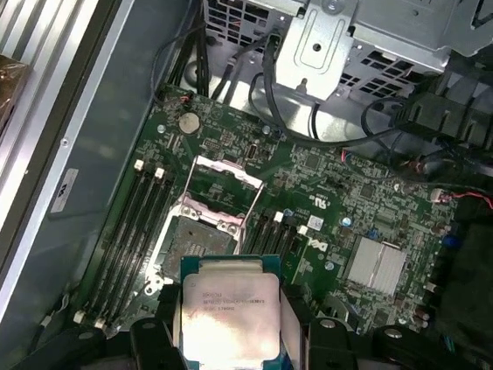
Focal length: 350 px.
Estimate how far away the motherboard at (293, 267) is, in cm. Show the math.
True size: about 30.7 cm
Edges: (114, 200), (427, 318)
Apparent size = sqrt((427 - 114)^2 + (318 - 200)^2) = 335 px
Depth = focal length * true size / apparent size = 350 * 30.7 / 335 = 32.1 cm
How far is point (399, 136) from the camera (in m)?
0.319
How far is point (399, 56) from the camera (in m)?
0.258
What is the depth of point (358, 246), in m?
0.314
